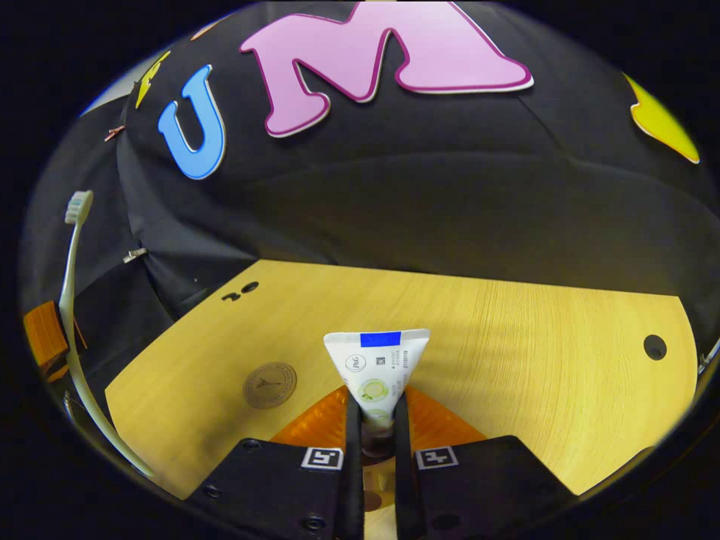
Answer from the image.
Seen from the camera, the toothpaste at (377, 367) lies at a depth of 4 inches.
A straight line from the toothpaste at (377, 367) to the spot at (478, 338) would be 9 inches long.
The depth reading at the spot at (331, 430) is 3 inches.
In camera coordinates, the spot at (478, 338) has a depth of 10 inches.
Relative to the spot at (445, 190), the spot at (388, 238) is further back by 5 inches.
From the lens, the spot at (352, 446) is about 3 inches away.
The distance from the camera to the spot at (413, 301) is 14 inches.
